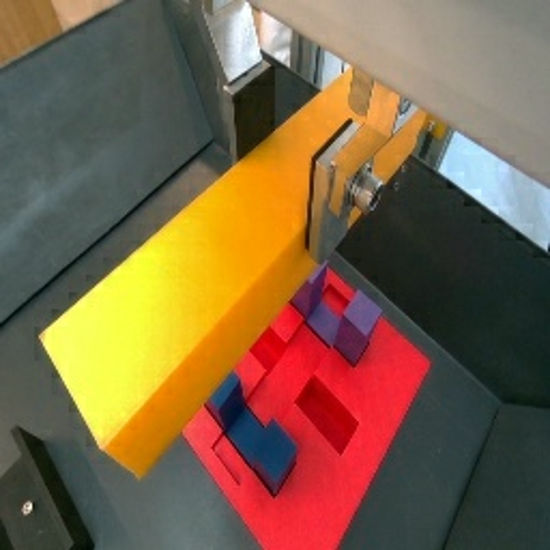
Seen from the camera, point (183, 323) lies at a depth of 4.4 inches.
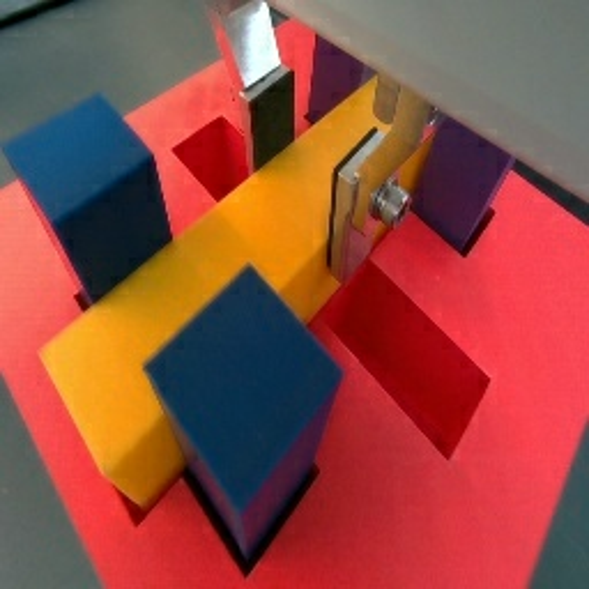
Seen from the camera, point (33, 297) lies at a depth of 5.5 inches.
